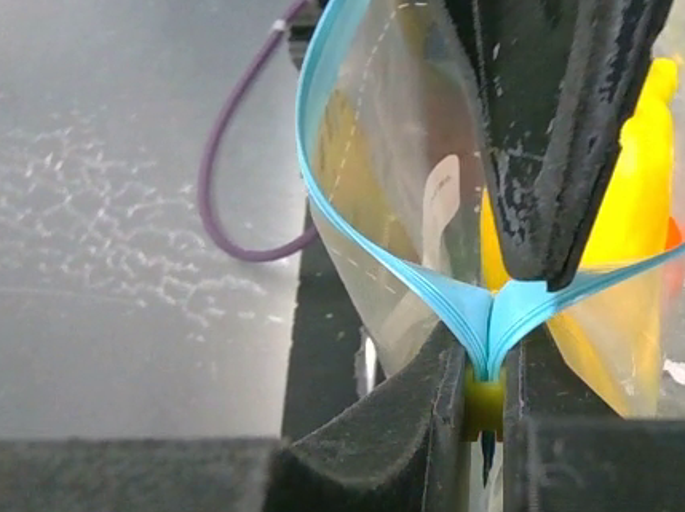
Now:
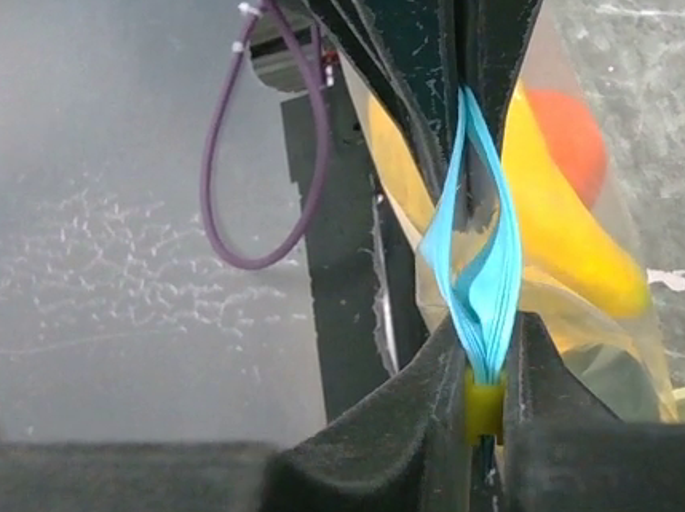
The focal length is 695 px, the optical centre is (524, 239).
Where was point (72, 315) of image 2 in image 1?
[17, 258]
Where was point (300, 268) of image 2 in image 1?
[290, 269]
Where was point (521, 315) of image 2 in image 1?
moved
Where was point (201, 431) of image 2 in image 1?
[134, 420]
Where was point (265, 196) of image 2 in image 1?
[269, 185]
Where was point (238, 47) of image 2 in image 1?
[280, 25]
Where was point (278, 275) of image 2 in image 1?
[264, 270]
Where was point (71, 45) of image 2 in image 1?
out of view
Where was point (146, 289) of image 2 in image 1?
[110, 250]
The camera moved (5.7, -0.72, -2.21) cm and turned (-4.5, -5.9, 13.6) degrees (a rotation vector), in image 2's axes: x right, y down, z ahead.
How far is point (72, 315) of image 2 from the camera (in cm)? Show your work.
Match in image 1: (17, 258)
Lens distortion: too large to triangulate
Estimated depth ≈ 52.7 cm
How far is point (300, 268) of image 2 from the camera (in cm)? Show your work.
Match in image 1: (290, 269)
Lens distortion: small
With the camera's turn undone = (290, 269) rotated by (4.5, 5.9, -13.6) degrees = (374, 259)
Disparity in x = 374 - 300 = 74 px
Pixels from centre = 374 - 524 = -150 px
Depth = (focal length · move right - pixels from centre · move ahead) / disparity = (695 · 5.7 - (-150) · (-2.21)) / 74 = (3961.5 - 331.5) / 74 = 3630 / 74 = 49.1 cm
